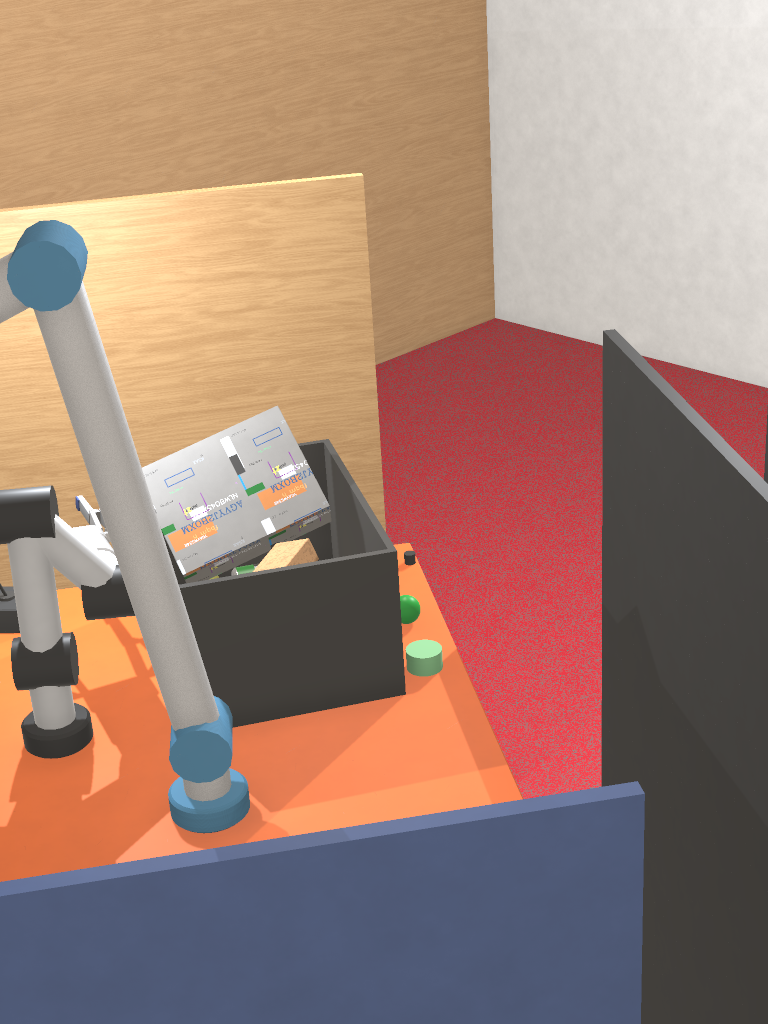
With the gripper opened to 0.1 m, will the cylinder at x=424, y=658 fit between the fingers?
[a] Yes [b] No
[a]
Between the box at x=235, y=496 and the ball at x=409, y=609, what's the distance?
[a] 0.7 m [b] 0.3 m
[b]
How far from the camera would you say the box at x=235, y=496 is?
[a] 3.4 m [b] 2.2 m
[b]
